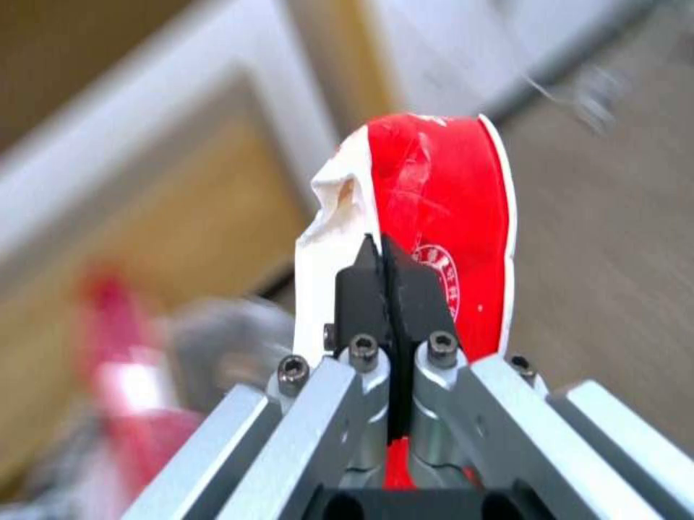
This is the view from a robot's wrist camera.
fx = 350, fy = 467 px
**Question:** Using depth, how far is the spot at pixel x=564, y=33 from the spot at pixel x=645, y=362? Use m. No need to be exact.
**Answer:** 0.79 m

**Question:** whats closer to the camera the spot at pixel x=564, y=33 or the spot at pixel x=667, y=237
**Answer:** the spot at pixel x=667, y=237

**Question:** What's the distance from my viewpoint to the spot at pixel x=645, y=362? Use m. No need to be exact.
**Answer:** 0.54 m

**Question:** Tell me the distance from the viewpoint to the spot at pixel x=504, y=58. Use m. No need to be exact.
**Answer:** 1.00 m

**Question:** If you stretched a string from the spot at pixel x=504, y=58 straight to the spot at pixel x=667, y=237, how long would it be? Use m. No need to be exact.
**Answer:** 0.56 m

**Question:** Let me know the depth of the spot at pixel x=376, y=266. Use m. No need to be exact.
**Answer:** 0.13 m

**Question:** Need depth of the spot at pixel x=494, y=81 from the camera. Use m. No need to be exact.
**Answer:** 1.02 m

